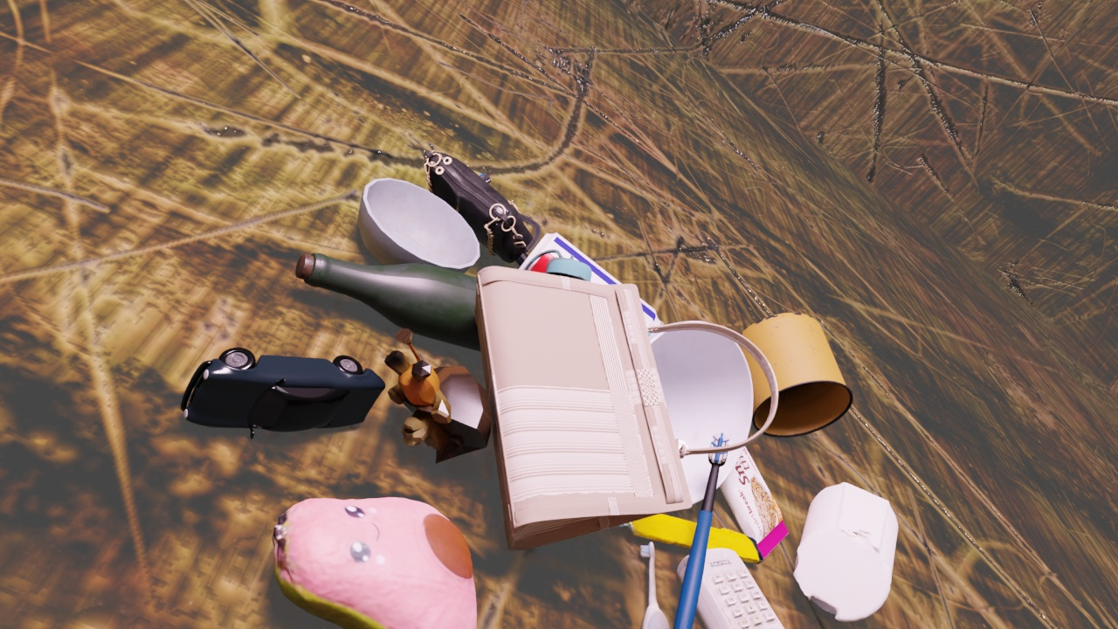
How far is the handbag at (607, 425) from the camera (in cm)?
53.8
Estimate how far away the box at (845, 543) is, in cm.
66.6
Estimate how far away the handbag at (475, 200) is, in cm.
72.2
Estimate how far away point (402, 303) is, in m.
0.560
